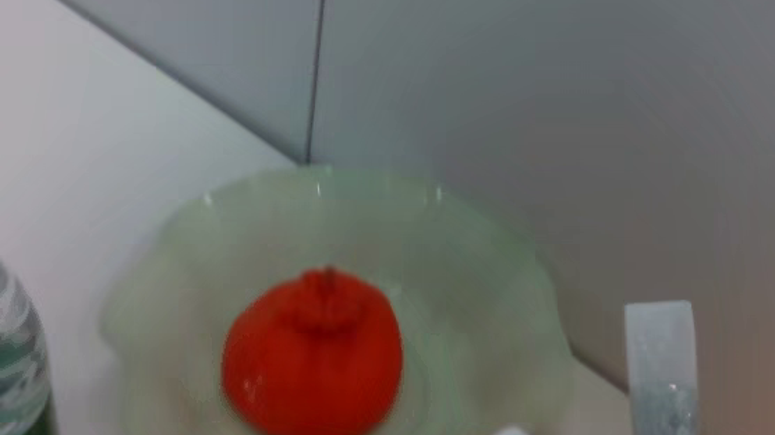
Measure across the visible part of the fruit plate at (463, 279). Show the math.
True size ≈ 21.4 cm
Edge pixels: (102, 317), (558, 317)
Size in pixels = 558 − 102 = 456 px
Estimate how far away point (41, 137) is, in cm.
54.4
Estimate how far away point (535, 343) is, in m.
0.42
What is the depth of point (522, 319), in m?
0.44
